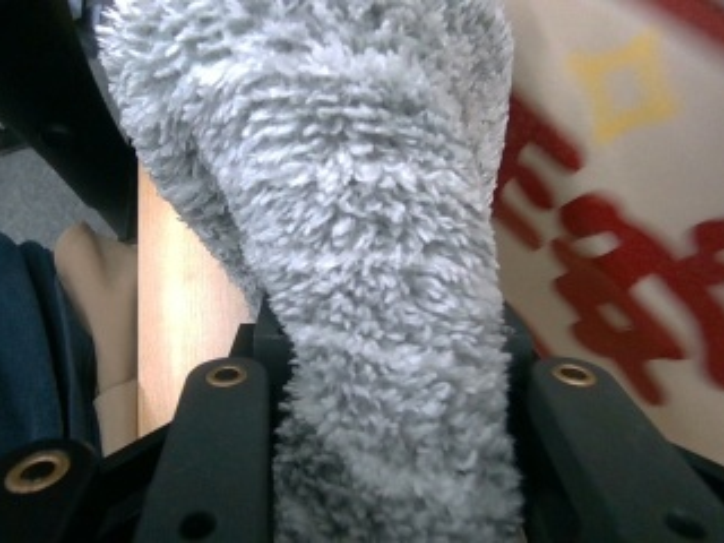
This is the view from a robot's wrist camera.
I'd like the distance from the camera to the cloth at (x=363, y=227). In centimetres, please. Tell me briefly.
Roughly 7.2 cm.
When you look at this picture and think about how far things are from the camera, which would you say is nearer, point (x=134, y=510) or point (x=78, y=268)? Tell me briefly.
That's point (x=134, y=510).
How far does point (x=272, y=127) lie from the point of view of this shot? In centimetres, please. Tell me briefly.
Roughly 7.3 cm from the viewpoint.
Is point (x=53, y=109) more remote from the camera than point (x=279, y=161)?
Yes
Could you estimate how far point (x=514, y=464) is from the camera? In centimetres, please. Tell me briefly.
Depth: 7.2 cm.
